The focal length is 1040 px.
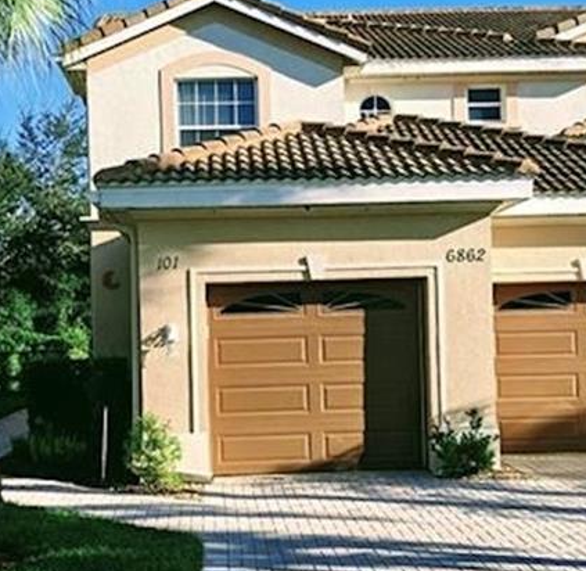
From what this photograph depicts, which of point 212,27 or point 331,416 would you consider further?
point 212,27

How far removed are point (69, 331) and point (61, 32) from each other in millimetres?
29370

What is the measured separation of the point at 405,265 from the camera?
14.6 m

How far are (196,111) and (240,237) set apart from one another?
241 inches

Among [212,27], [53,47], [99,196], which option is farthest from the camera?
[212,27]

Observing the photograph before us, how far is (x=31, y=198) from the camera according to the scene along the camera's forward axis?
1389 inches

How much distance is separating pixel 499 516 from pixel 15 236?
26339 mm

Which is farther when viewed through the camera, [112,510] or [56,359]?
[56,359]

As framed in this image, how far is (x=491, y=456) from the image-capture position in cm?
1429

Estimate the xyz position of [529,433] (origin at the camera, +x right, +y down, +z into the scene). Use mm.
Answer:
(3684, 2299, 16112)

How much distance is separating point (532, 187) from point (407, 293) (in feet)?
7.39

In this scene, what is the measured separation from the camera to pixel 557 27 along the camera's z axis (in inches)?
916

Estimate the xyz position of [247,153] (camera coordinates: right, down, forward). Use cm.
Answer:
(-67, -192, 1521)

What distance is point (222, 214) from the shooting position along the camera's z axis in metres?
14.3

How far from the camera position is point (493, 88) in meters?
22.0

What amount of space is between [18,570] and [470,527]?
15.7 ft

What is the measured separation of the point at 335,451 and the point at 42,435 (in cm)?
466

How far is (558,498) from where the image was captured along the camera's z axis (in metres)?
12.6

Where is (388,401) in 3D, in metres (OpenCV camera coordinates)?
(1.37, 1.66, 14.82)

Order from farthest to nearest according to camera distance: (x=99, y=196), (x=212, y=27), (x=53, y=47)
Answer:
1. (x=212, y=27)
2. (x=99, y=196)
3. (x=53, y=47)

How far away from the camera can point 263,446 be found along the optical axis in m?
14.6

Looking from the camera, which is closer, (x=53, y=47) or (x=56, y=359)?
(x=53, y=47)

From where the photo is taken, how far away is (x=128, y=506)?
41.4 ft
